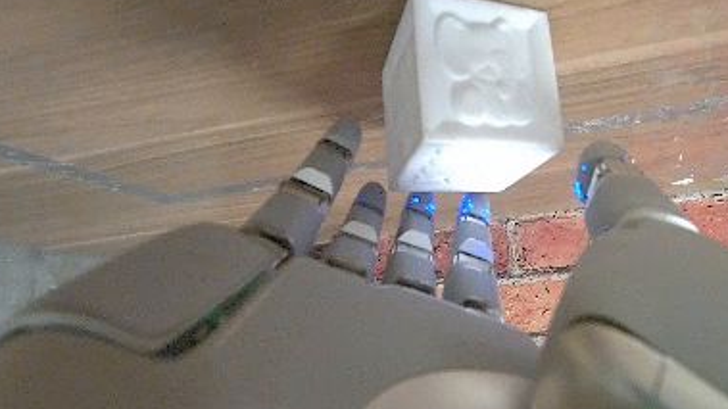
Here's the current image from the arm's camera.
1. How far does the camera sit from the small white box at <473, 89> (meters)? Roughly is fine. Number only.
0.13
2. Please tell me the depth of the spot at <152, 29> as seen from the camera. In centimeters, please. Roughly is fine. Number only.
16
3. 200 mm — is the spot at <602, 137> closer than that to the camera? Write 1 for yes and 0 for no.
0
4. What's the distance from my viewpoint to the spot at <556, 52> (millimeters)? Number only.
168
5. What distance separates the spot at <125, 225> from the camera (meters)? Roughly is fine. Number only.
0.43
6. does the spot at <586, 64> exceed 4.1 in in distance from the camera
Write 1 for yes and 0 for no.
1
